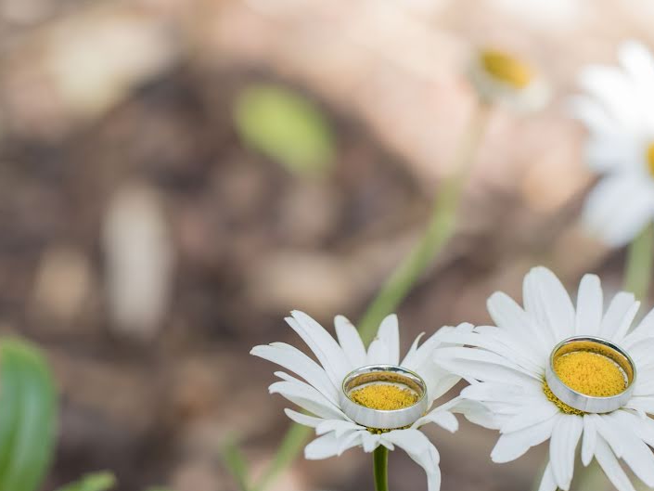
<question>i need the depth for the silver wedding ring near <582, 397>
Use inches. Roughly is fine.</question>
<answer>about 13 inches</answer>
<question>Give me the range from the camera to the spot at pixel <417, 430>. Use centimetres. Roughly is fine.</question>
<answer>about 34 centimetres</answer>
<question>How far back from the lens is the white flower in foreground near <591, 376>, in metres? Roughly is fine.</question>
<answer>about 0.35 metres</answer>
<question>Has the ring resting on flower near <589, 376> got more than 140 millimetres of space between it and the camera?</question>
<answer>yep</answer>
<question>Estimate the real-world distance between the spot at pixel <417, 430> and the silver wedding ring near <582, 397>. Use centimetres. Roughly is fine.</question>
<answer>about 4 centimetres</answer>
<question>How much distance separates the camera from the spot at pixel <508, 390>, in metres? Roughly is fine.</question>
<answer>about 0.34 metres</answer>
